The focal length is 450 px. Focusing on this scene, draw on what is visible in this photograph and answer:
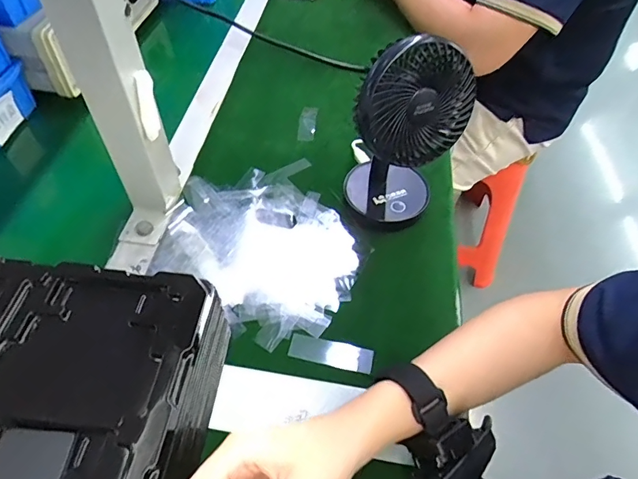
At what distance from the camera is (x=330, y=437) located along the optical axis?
28.5 cm

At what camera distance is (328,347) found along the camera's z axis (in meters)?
0.39

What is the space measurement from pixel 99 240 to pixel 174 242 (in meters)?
0.29

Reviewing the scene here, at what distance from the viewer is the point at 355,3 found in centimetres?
77.8

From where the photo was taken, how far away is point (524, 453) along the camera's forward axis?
87.7cm

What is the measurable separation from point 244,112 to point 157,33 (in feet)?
1.20

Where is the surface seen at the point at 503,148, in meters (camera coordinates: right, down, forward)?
(0.431, -0.212, 1.044)

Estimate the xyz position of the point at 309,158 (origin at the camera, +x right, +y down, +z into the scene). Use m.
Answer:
(-0.012, -0.099, 0.551)

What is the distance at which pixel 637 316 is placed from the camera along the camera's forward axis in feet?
0.96

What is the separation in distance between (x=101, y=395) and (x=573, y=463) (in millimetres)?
902

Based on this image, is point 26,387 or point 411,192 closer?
point 26,387

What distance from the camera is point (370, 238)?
0.47 meters

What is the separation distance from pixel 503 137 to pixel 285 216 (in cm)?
73.6

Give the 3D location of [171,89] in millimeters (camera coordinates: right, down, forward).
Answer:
(-287, -291, 869)

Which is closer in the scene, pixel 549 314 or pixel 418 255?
pixel 549 314

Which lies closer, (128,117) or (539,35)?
(128,117)

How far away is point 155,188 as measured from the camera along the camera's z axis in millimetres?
450

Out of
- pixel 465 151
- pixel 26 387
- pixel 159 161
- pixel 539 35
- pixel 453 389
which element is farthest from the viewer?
pixel 465 151

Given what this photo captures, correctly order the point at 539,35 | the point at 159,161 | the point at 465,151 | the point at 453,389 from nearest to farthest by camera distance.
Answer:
1. the point at 453,389
2. the point at 159,161
3. the point at 539,35
4. the point at 465,151

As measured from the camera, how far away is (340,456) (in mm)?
276

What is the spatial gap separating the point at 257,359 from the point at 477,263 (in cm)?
143.5

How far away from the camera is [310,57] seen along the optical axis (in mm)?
687

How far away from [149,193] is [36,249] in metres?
0.26
